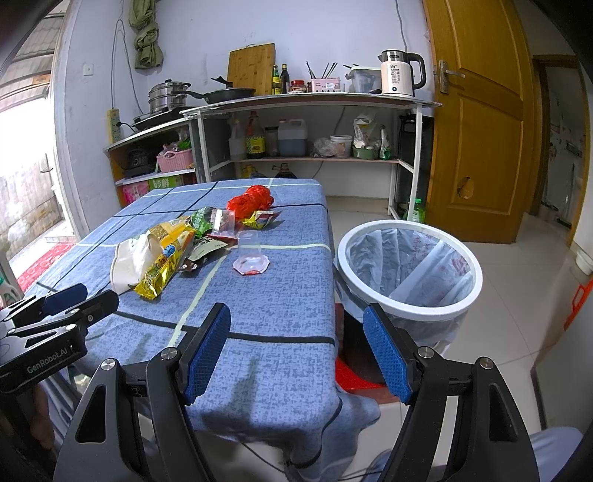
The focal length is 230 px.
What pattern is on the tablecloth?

Dark and light crossing lines on blue

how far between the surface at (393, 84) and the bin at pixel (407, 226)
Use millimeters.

714

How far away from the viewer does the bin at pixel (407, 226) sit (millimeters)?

405

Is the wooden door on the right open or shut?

Open

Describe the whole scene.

A table covered with a cloth stands in a kitchen-like room, with crumpled wrappers and a clear plastic item on top. A lined trash bin sits beside it, and shelves with cookware, bottles and a kettle are against the back wall. Black gripper jaws with blue pads show at the bottom of the view.

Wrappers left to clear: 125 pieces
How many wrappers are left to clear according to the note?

There are 125 pieces left to clear.

